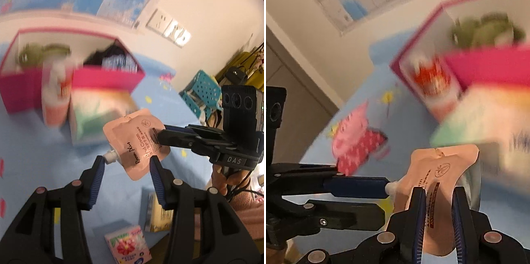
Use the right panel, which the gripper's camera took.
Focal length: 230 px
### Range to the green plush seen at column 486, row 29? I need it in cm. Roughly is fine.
29 cm

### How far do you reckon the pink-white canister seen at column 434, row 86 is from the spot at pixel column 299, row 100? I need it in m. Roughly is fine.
1.42 m

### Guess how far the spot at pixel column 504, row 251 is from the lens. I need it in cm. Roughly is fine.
6 cm

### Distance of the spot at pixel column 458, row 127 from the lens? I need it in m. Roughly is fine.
0.20 m

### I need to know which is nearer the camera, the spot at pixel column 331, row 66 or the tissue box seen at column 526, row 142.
the tissue box seen at column 526, row 142

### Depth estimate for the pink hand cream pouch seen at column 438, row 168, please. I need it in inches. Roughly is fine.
5 in

